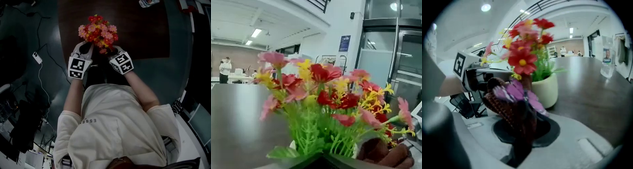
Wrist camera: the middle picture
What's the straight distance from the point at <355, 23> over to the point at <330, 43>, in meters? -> Close to 0.943 meters.
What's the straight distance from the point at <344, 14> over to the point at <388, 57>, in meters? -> Close to 1.810 meters.
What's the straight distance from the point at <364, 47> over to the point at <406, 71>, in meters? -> Close to 1.349 meters.
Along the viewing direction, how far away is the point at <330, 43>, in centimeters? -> It's about 321.4 centimeters away.
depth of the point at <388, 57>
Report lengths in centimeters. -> Its depth is about 229.3 centimeters.
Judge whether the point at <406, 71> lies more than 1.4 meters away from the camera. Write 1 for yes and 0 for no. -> 1
